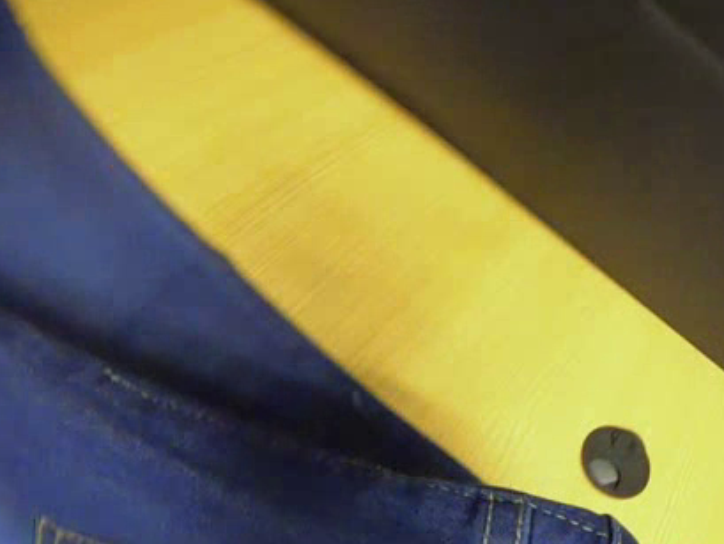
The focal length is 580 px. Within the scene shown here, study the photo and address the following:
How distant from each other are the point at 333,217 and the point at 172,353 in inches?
5.64

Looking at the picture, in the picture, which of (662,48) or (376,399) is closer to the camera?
(662,48)

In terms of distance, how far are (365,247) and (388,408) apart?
0.386 feet

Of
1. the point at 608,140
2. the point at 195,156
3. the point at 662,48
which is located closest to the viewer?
the point at 662,48

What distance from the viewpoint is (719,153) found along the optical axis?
0.23 m

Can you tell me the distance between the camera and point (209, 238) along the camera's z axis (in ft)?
1.13

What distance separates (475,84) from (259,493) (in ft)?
0.91

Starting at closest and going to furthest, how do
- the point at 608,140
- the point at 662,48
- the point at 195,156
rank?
the point at 662,48, the point at 608,140, the point at 195,156

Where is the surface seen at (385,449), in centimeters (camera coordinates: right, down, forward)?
(0.7, 10.3, 28.7)

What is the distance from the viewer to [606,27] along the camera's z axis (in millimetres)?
229

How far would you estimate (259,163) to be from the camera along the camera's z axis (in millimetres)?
380

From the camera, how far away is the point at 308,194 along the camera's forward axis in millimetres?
377

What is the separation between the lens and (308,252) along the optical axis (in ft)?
1.17

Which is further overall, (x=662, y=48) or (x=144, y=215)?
(x=144, y=215)

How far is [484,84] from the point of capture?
0.32 meters

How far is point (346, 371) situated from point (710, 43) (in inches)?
10.34

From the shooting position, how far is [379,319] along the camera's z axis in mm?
341

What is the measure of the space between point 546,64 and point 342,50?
17.5 cm

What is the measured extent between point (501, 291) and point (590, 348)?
0.08m

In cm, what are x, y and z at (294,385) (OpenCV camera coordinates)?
(-3.9, 6.6, 30.1)

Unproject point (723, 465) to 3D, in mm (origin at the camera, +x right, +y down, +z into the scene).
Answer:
(250, 163, 327)

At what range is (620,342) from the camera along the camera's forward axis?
368mm

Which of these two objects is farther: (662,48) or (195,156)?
(195,156)
